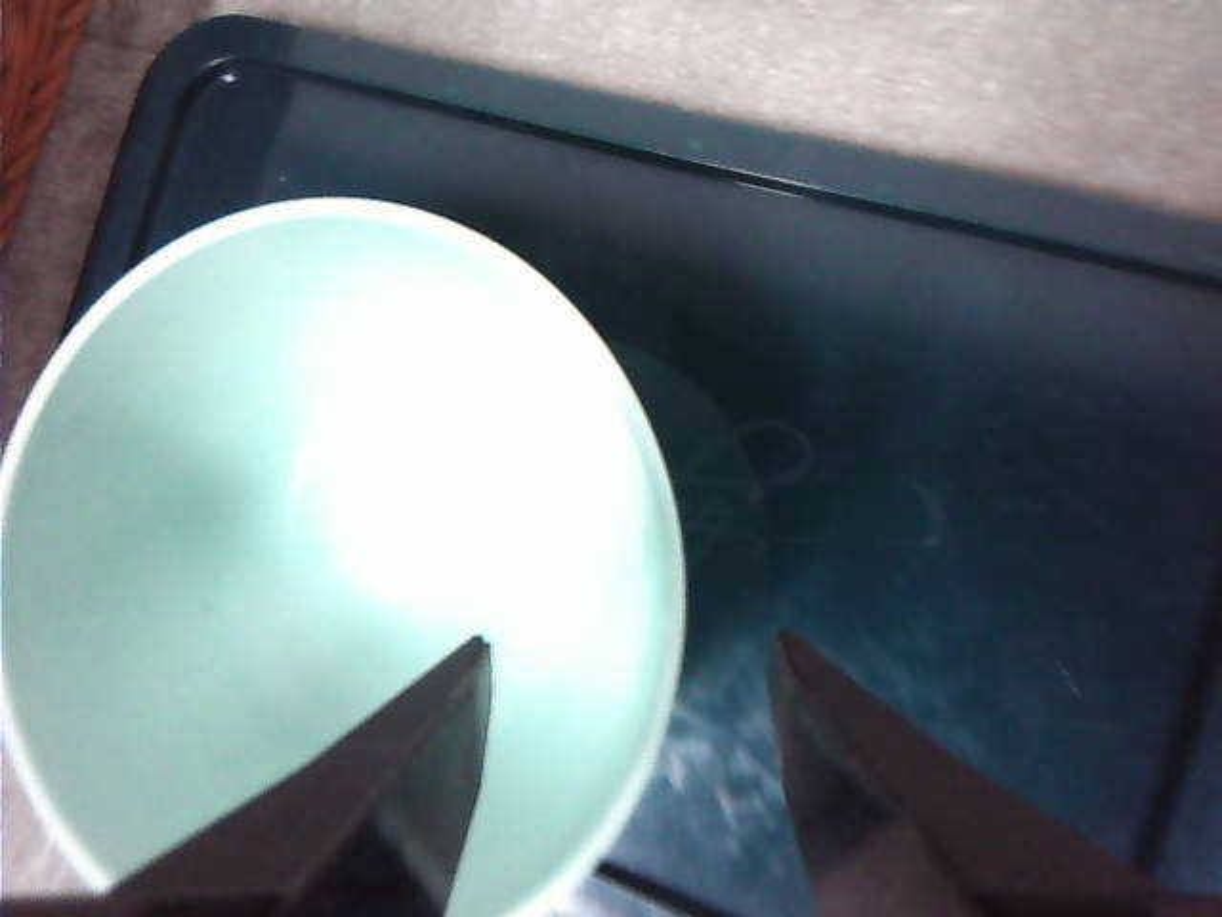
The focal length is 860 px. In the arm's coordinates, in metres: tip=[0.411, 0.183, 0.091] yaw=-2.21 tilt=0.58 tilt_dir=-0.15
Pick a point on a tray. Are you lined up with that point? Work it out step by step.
Tray: pixel (927, 383)
Where the gripper would land: (649, 657)
Offset right in the image ≈ 0.043 m
Offset up in the image ≈ 0.051 m
Image right, in the arm's axes = (cos(yaw), sin(yaw)) = (cos(-2.21), sin(-2.21)) = (-0.597, -0.803)
Image up, in the arm's axes = (-sin(yaw), cos(yaw)) = (0.803, -0.597)
Move = offset right * image right + offset up * image up = 0.043 * (-0.597, -0.803) + 0.051 * (0.803, -0.597) = (0.015, -0.065) m
Goal = tip + move = (0.411, 0.183) + (0.015, -0.065) = (0.426, 0.118) m
Distance to move = sqrt(0.015^2 + (-0.065)^2) = 0.067 m
Lined up (within 0.02 m)? 0.067 >= 0.02, so no
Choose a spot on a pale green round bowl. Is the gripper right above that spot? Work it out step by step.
Pale green round bowl: pixel (333, 447)
Where the gripper would land: (649, 657)
Offset right in the image ≈ -0.081 m
Offset up in the image ≈ 0.039 m
Image right, in the arm's axes = (cos(yaw), sin(yaw)) = (cos(-2.21), sin(-2.21)) = (-0.597, -0.803)
Image up, in the arm's axes = (-sin(yaw), cos(yaw)) = (0.803, -0.597)
Move = offset right * image right + offset up * image up = -0.081 * (-0.597, -0.803) + 0.039 * (0.803, -0.597) = (0.080, 0.042) m
Goal = tip + move = (0.411, 0.183) + (0.080, 0.042) = (0.491, 0.225) m
Distance to move = sqrt(0.080^2 + 0.042^2) = 0.090 m
Lined up (within 0.02 m)? 0.090 >= 0.02, so no
